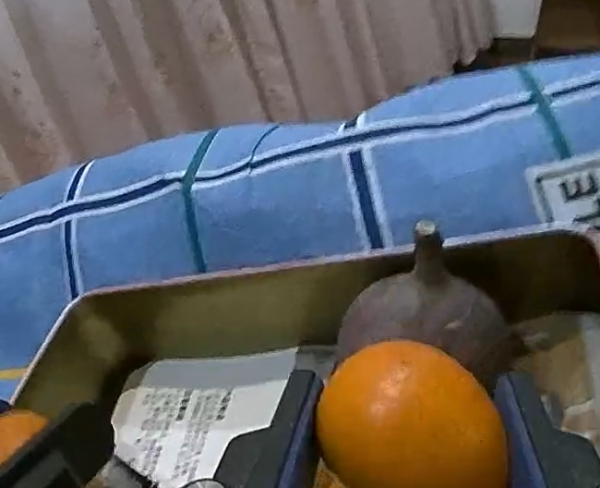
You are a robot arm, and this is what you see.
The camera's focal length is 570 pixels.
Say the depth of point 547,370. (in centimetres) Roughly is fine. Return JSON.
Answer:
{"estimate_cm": 17}
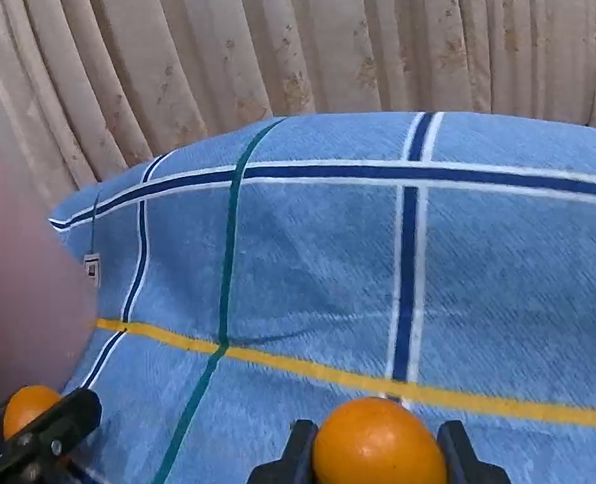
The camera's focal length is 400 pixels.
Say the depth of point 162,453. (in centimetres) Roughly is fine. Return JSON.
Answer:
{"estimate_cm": 13}
